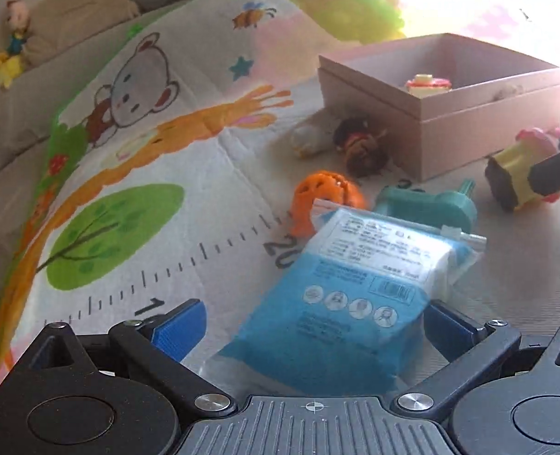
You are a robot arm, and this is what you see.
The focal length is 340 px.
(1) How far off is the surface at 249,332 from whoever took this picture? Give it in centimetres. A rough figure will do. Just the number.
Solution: 13
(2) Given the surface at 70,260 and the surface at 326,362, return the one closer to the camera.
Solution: surface at 326,362
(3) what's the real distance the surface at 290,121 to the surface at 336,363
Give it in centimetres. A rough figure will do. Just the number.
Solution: 32
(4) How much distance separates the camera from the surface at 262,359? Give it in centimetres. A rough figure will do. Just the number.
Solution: 13
